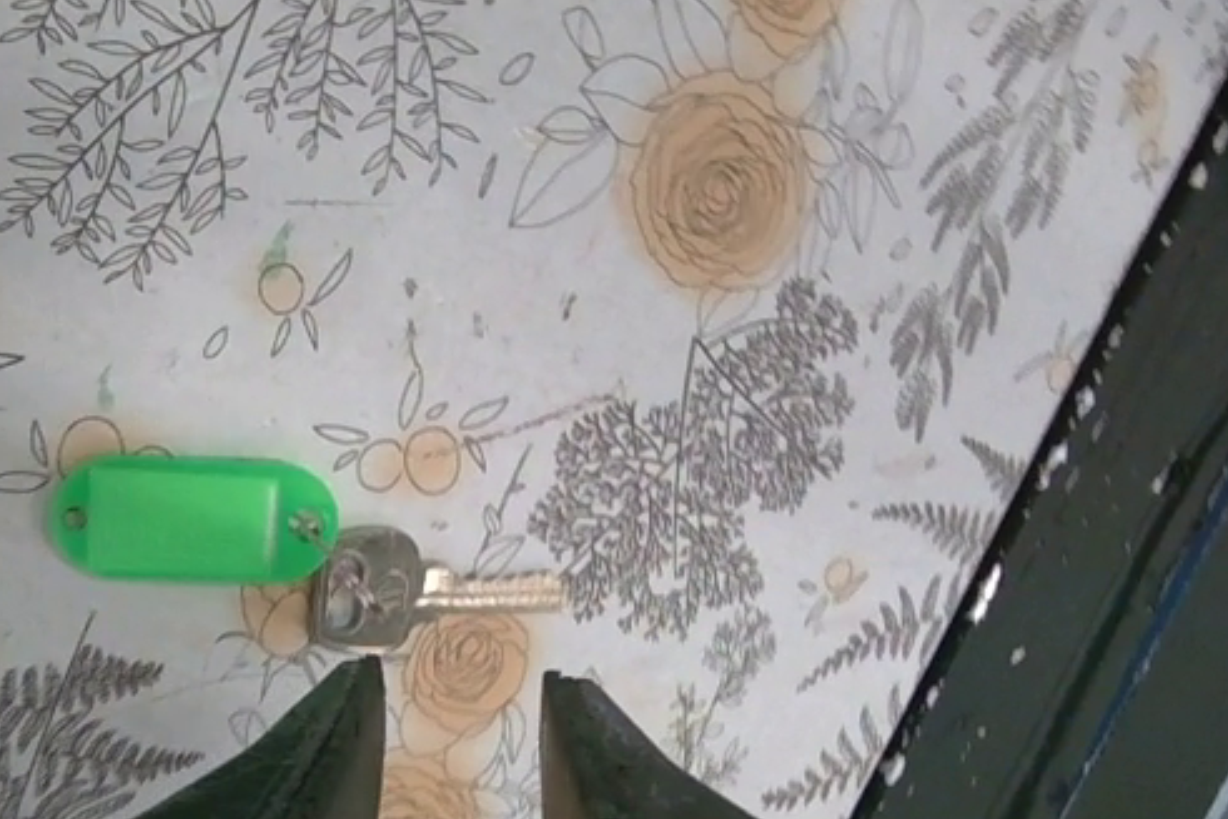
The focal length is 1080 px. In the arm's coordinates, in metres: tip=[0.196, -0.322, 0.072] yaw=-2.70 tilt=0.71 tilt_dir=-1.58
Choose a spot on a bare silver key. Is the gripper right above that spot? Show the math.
Bare silver key: at (384, 587)
Where the gripper would land: (350, 589)
Offset right in the picture: about 0.007 m
Offset up in the picture: about 0.000 m
Picture right, in the arm's axes = (cos(yaw), sin(yaw)) = (cos(-2.70), sin(-2.70)) = (-0.904, -0.427)
Picture up, in the arm's axes = (-sin(yaw), cos(yaw)) = (0.427, -0.904)
Move = offset right * picture right + offset up * picture up = 0.007 * (-0.904, -0.427) + 0.000 * (0.427, -0.904) = (-0.006, -0.003) m
Goal = tip + move = (0.196, -0.322) + (-0.006, -0.003) = (0.190, -0.325) m
Distance to move = sqrt((-0.006)^2 + (-0.003)^2) = 0.007 m
Lined up (within 0.02 m)? 0.007 < 0.02, so yes
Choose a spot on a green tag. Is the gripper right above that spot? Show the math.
Green tag: at (161, 519)
Where the gripper would land: (350, 589)
Offset right in the picture: about -0.033 m
Offset up in the picture: about 0.017 m
Picture right, in the arm's axes = (cos(yaw), sin(yaw)) = (cos(-2.70), sin(-2.70)) = (-0.904, -0.427)
Picture up, in the arm's axes = (-sin(yaw), cos(yaw)) = (0.427, -0.904)
Move = offset right * picture right + offset up * picture up = -0.033 * (-0.904, -0.427) + 0.017 * (0.427, -0.904) = (0.037, -0.001) m
Goal = tip + move = (0.196, -0.322) + (0.037, -0.001) = (0.233, -0.323) m
Distance to move = sqrt(0.037^2 + (-0.001)^2) = 0.037 m
Lined up (within 0.02 m)? 0.037 >= 0.02, so no
